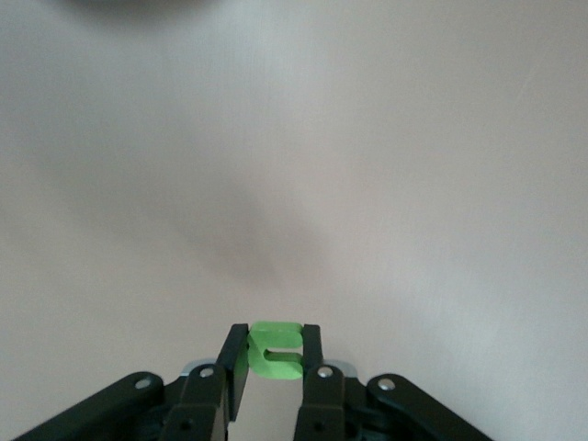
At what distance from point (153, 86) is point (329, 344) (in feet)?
0.643

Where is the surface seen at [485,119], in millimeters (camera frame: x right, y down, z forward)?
(111, -62, 209)

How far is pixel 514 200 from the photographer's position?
0.211 metres

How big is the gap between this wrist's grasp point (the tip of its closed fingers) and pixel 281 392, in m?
0.082

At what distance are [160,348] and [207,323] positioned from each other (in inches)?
1.45

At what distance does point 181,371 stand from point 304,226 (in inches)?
4.94

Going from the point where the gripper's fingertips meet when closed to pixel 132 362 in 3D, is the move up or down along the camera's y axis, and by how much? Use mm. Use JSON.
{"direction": "down", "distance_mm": 30}

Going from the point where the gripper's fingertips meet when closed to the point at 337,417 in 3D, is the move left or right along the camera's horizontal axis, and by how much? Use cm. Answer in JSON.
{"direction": "right", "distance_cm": 2.1}

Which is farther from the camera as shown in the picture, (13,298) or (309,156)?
(13,298)

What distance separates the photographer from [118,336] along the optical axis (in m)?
0.235

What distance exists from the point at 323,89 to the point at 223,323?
0.159 meters

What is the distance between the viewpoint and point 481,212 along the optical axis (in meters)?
0.213

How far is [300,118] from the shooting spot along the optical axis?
21.6 centimetres

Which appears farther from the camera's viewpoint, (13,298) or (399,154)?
(13,298)

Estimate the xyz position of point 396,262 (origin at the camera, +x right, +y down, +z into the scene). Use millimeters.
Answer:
(61, 23, 219)

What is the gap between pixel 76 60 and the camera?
222 millimetres

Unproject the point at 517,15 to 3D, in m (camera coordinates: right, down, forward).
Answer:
(0.127, -0.120, 0.203)

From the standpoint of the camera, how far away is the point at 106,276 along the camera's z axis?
0.232 metres

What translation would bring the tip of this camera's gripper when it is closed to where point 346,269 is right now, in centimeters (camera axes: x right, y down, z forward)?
(4.1, -3.4, 5.7)

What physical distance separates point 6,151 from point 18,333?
4.80 inches

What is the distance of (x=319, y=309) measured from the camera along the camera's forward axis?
0.737ft

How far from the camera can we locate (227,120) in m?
0.219

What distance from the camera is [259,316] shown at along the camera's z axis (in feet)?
0.747

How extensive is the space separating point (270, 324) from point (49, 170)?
185 mm

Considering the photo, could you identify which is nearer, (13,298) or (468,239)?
(468,239)
